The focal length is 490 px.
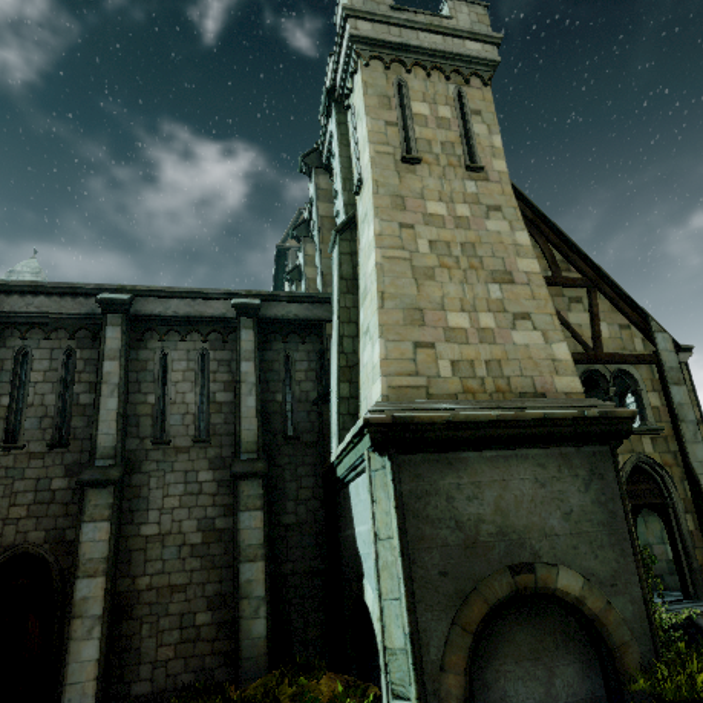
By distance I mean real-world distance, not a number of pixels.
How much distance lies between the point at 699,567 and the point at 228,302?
14.1 metres

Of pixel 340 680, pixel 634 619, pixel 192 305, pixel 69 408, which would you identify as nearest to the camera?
pixel 634 619

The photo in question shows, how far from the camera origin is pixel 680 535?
38.7 feet

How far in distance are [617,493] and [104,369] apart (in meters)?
11.7

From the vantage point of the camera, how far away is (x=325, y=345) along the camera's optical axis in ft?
46.2

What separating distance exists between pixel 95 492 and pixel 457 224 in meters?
10.0

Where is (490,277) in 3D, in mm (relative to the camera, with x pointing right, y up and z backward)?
(3048, 1553, -10689)

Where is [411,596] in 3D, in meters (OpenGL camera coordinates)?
(0.92, -3.74, -7.08)

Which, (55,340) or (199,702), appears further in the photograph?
(55,340)

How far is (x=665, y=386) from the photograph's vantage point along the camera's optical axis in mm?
13291

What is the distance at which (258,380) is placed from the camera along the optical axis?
42.5 feet

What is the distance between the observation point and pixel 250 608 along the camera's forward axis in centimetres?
1023

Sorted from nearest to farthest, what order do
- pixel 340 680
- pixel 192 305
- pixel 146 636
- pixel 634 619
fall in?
1. pixel 634 619
2. pixel 340 680
3. pixel 146 636
4. pixel 192 305

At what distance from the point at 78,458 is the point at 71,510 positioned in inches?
48.4

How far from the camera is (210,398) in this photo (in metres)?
13.0

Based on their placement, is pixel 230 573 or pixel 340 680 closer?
pixel 340 680

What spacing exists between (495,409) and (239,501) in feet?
20.7

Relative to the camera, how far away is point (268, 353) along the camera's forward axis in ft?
45.4

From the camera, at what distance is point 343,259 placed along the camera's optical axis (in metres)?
12.2

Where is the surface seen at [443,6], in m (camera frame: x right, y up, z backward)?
(2.54, 9.22, -14.20)

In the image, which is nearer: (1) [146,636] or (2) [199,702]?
(2) [199,702]

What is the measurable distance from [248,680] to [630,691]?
23.4ft

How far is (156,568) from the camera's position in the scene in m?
11.0
